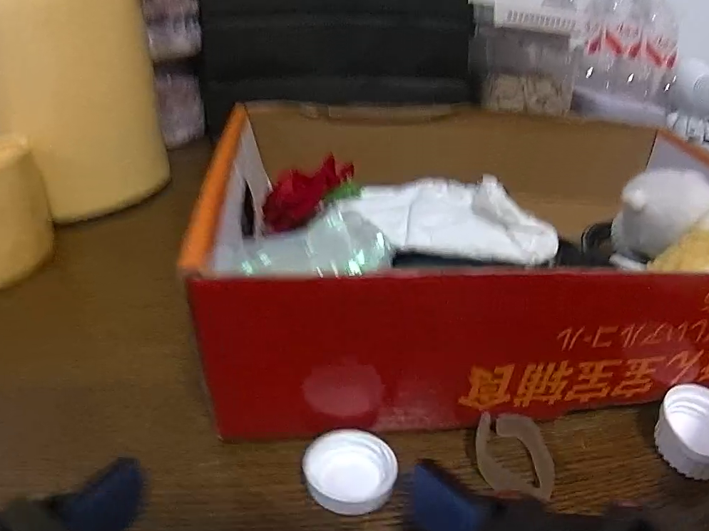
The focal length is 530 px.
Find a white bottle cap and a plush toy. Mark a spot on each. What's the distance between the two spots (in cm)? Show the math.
White bottle cap: at (349, 471), depth ~ 16.8 cm
Plush toy: at (706, 227), depth ~ 18.0 cm
Gap in the image plane ~ 19.6 cm
Depth gap = 18.0 - 16.8 = 1.2 cm
Total distance = sqrt(gap in the image plane**2 + depth gap**2) = sqrt(19.6**2 + 1.2**2) = 19.6 cm
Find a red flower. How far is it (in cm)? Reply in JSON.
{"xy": [310, 188], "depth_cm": 26.8}
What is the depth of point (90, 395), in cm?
22.1
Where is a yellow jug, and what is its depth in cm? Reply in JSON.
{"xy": [64, 63], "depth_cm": 30.9}
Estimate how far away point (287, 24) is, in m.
0.434
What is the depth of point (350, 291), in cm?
14.7
